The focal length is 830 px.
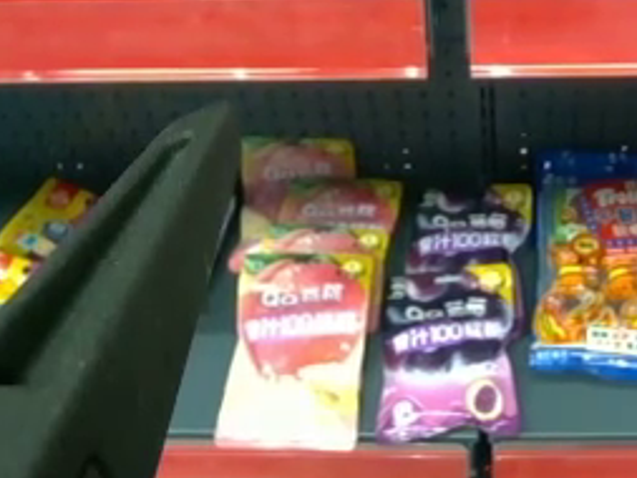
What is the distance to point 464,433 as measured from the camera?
62.9cm

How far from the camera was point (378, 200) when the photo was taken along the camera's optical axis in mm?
799

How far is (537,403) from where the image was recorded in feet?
2.094

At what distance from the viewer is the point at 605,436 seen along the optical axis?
0.611 m

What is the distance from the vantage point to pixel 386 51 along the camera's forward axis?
1.141ft

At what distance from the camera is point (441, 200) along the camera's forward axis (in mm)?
784

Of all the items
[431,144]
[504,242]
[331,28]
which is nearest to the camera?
[331,28]

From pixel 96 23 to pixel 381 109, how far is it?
0.443 m

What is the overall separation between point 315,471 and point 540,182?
31.9cm

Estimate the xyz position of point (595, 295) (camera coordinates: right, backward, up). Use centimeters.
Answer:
(22.8, -65.4, -4.9)

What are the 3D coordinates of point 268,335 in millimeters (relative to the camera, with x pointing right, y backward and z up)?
(-36, -704, -79)

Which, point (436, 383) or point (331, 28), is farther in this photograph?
point (436, 383)

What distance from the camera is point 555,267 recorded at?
677 mm

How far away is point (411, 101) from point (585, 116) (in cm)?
16.6

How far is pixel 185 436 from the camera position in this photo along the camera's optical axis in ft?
2.266

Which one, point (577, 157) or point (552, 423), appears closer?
point (552, 423)

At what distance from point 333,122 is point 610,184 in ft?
0.906

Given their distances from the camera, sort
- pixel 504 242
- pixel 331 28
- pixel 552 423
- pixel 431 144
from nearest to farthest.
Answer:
1. pixel 331 28
2. pixel 552 423
3. pixel 504 242
4. pixel 431 144

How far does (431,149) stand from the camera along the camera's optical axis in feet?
2.644

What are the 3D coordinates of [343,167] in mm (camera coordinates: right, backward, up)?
(28, -832, 71)

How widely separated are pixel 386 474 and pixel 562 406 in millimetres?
146

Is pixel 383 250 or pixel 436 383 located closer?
pixel 436 383

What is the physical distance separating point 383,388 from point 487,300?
115 millimetres
